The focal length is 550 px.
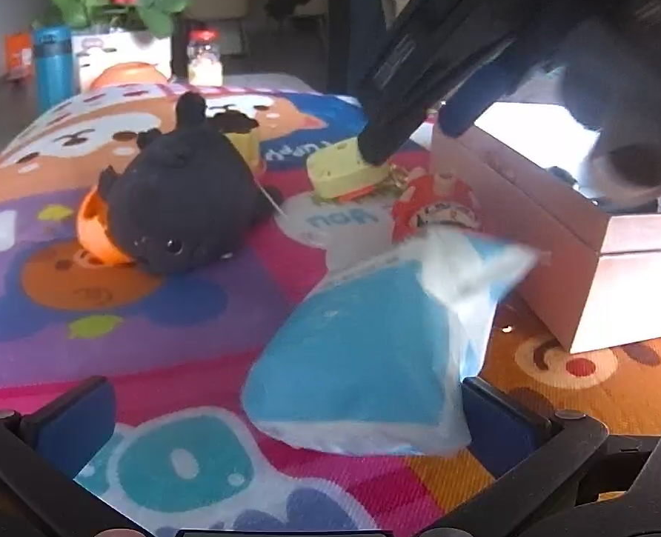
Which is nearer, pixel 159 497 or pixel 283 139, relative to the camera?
pixel 159 497

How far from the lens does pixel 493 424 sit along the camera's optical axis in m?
0.116

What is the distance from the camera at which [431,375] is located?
0.135 m

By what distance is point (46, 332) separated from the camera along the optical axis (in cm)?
22.9

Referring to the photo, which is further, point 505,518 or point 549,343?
point 549,343

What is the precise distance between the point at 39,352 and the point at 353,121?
38.3 centimetres

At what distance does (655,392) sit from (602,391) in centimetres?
2.8

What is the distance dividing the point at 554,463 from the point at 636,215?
16.4 centimetres

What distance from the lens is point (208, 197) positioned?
0.856 feet

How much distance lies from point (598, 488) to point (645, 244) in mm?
162

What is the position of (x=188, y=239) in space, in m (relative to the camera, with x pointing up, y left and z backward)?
(0.014, 0.068, -0.262)

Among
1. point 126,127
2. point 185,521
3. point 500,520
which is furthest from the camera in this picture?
point 126,127

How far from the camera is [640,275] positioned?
0.220 meters

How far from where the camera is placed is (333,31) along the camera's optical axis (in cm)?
238.4

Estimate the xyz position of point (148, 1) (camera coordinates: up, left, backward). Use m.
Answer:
(0.613, 0.408, -1.118)

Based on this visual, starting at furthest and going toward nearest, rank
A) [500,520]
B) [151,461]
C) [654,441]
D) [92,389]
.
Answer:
1. [151,461]
2. [92,389]
3. [654,441]
4. [500,520]

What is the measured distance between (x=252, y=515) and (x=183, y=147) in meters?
0.176

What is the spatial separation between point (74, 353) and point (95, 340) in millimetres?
13

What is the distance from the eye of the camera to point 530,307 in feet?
0.875

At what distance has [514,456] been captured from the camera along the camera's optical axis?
10.7 centimetres

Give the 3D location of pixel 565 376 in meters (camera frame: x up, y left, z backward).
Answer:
(-0.047, -0.103, -0.223)

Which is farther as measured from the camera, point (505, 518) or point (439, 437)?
point (439, 437)

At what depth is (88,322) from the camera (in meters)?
0.240
